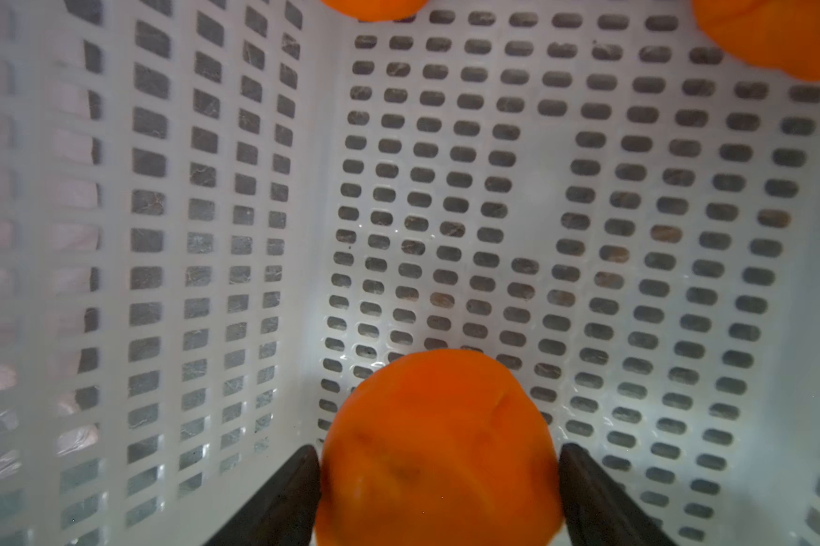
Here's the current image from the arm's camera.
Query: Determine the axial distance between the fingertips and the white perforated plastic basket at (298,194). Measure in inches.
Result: 3.1 inches
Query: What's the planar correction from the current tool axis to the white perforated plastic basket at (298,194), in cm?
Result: 6.5 centimetres to the left / 5.7 centimetres up
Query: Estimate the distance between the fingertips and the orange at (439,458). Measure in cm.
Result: 1.8 centimetres
